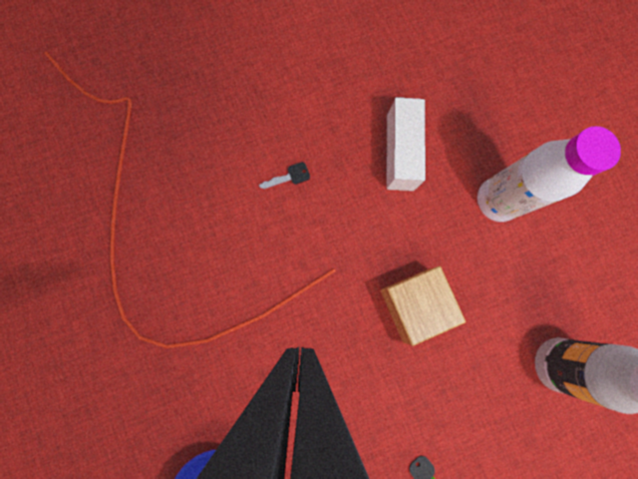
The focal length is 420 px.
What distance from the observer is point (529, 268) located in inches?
16.00

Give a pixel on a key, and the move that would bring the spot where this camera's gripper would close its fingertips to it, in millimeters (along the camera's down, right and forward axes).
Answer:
(292, 176), offset (-109, -17, 220)

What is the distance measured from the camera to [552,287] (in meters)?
0.41

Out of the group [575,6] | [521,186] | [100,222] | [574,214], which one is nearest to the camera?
[521,186]

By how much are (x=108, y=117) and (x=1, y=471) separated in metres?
0.32

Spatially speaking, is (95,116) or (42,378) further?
(95,116)

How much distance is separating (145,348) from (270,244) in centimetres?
14.4

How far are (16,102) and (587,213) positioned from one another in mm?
566

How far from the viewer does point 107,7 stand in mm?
422

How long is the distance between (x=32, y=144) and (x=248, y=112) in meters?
0.20

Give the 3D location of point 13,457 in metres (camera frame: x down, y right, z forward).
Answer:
(0.183, -0.257, 0.353)

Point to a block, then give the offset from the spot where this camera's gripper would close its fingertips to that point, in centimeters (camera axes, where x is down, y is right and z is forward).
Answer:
(423,306), offset (0.9, 9.7, 17.9)

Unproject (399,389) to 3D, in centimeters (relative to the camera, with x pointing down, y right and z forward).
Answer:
(13.6, 7.3, 38.1)

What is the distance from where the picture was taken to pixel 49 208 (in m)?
0.39

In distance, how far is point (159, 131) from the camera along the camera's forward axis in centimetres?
40.5

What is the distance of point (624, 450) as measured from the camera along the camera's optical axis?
1.263 ft

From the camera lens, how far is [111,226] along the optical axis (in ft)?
1.26

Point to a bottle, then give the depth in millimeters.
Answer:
[548, 174], 309 millimeters

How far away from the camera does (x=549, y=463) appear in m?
0.38

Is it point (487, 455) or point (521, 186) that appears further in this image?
point (487, 455)
